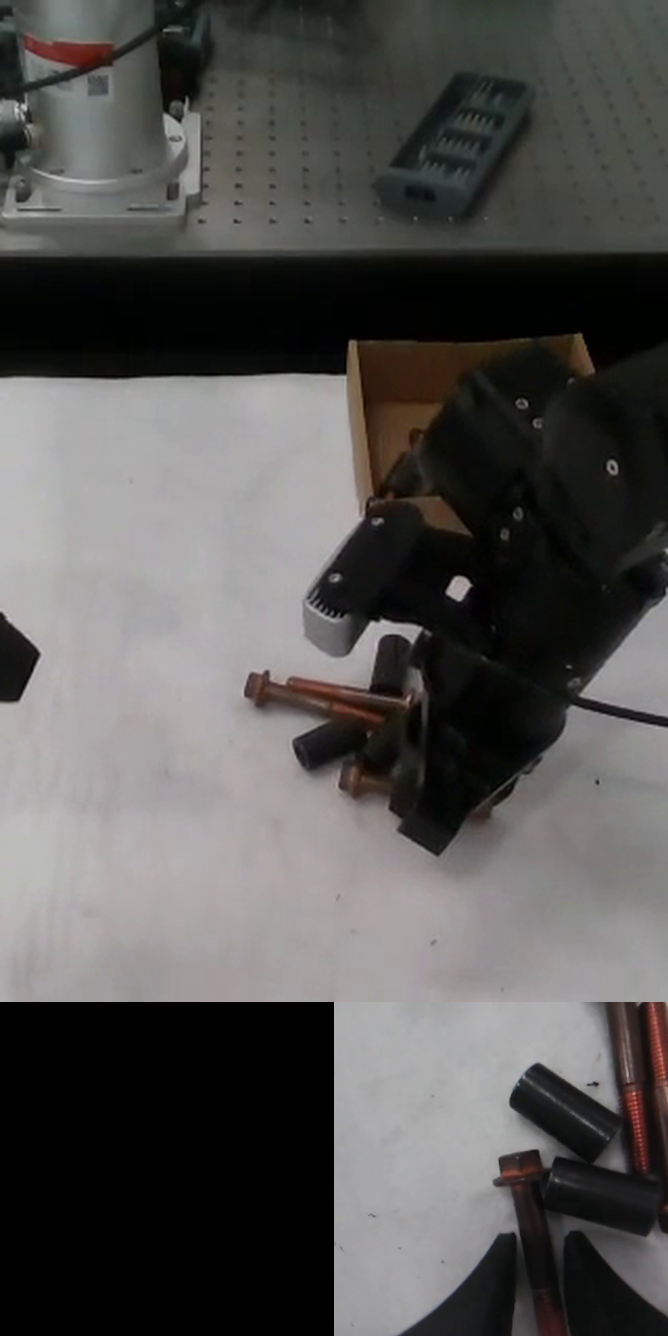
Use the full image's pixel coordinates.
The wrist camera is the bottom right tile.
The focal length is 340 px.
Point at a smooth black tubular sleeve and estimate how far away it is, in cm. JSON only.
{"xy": [601, 1195], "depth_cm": 10.9}
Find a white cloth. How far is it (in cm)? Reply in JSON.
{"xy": [403, 1106], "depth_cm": 12.9}
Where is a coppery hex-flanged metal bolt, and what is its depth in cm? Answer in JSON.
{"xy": [529, 1225], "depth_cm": 11.3}
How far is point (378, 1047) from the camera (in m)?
0.128
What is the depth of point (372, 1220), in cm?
13.4
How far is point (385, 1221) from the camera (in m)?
0.133
